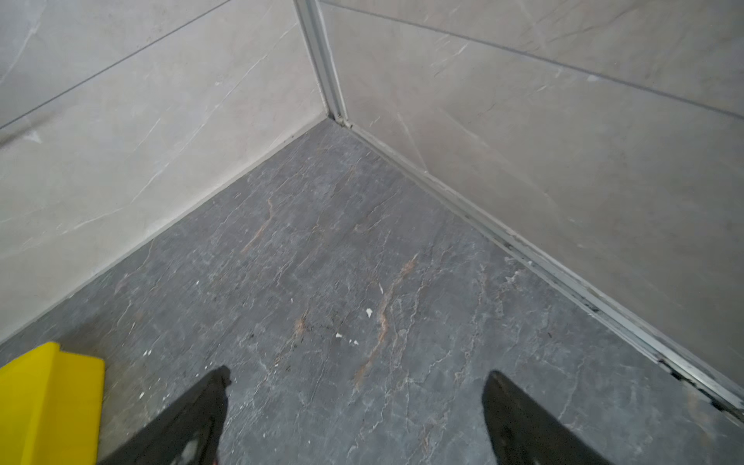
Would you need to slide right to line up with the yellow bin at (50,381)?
No.
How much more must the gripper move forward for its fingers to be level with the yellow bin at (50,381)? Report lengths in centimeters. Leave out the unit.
13.9
